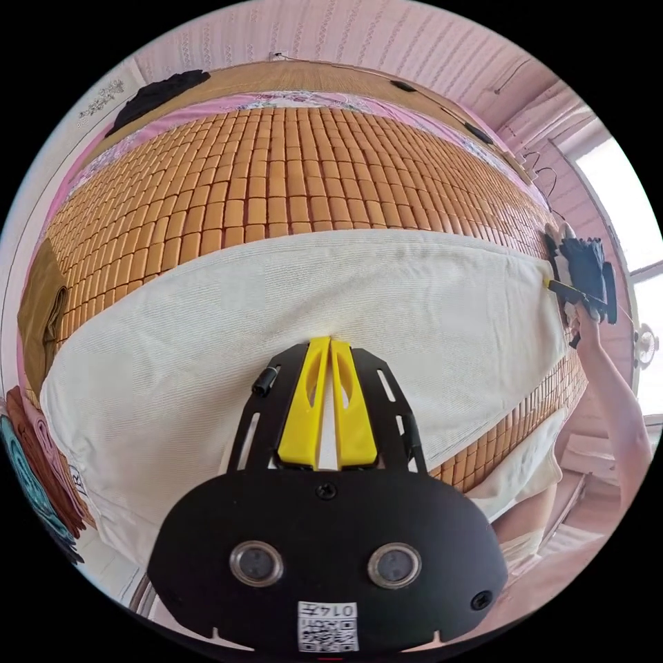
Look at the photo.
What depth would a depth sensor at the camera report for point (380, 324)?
~14.9 cm
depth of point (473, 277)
~18.2 cm
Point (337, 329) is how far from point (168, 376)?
~12.9 cm
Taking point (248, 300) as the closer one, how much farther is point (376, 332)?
~2.4 cm
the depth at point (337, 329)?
~14.1 cm
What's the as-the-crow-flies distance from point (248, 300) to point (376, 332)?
~9.6 cm
